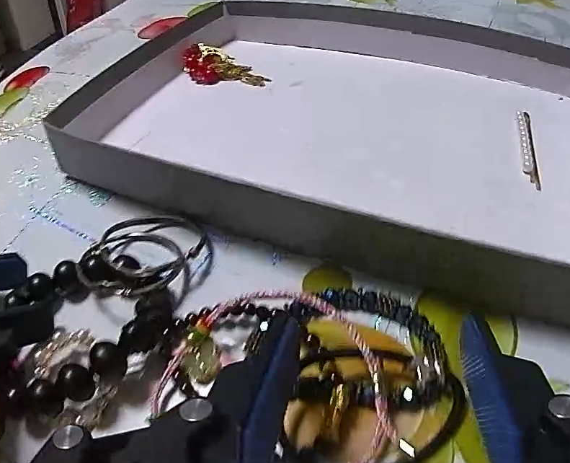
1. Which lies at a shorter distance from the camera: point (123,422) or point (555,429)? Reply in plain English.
point (555,429)
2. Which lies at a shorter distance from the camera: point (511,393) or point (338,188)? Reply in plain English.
point (511,393)
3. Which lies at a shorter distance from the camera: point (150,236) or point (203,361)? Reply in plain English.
point (203,361)
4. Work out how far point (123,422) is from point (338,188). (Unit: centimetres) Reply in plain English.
Approximately 13.9 cm.
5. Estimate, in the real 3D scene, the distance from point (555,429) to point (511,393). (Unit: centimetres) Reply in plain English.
Roughly 1.5 cm.
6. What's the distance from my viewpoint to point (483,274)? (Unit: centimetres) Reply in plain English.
Close to 13.9 cm.
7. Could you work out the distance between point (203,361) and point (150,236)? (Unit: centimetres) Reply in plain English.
~7.3 cm
